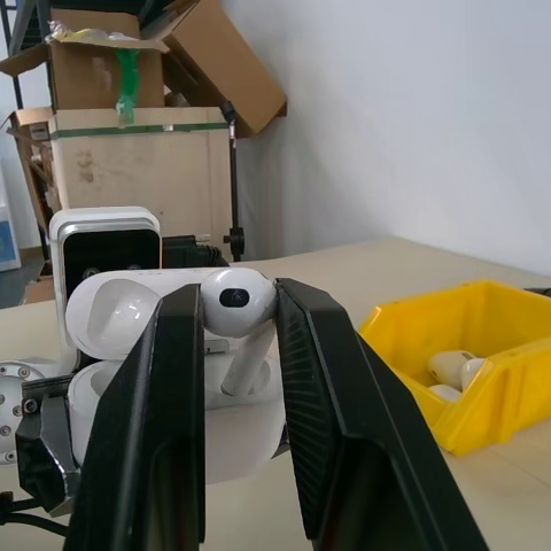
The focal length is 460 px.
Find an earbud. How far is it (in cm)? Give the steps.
Pixel: (238, 297)
Endpoints: (238, 268), (238, 336)
Apparent size = 336 − 268 = 68 px
Physical size ≈ 1.5 cm
Distance = focal length × physical size / apparent size = 460 × 1.5 / 68 = 10.1 cm
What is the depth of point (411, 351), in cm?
43.4
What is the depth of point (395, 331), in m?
0.417
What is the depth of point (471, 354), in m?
0.423
